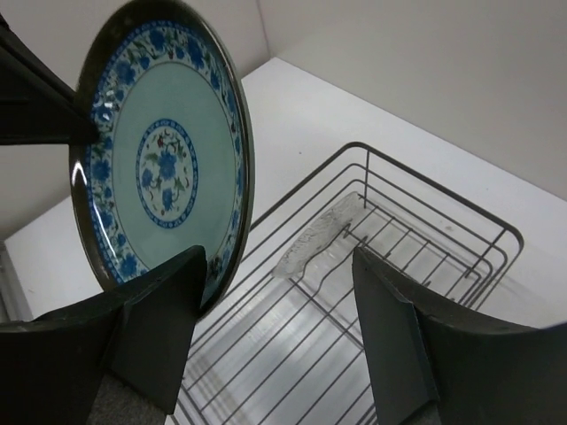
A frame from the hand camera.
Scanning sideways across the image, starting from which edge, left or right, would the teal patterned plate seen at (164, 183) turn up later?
Right.
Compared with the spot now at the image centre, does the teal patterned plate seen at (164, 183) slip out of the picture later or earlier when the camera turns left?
Later.
